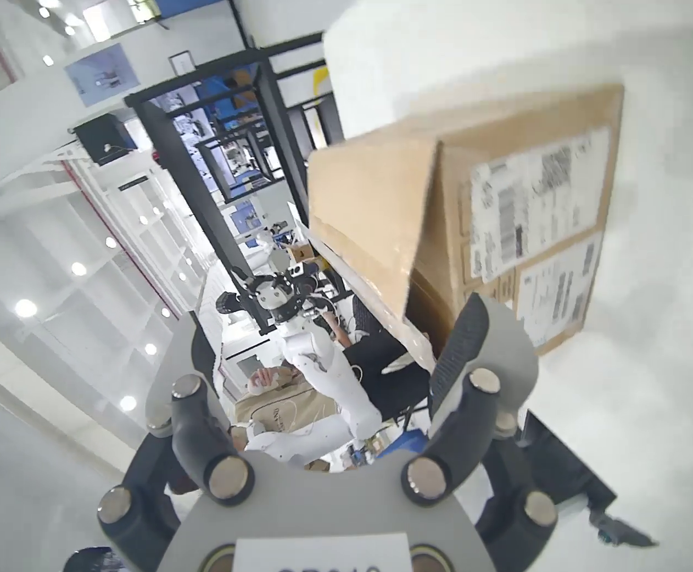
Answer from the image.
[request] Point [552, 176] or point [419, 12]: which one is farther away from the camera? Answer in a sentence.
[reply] Looking at point [552, 176] and point [419, 12], the one further back is point [419, 12].
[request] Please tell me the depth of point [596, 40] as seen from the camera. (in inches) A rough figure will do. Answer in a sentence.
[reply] The z-distance from the camera to point [596, 40] is 6 inches.
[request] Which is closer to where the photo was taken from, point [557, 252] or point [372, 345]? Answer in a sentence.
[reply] Of point [372, 345] and point [557, 252], the one nearer the lens is point [557, 252].
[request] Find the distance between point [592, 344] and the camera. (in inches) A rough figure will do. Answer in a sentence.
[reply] Point [592, 344] sits 11 inches from the camera.
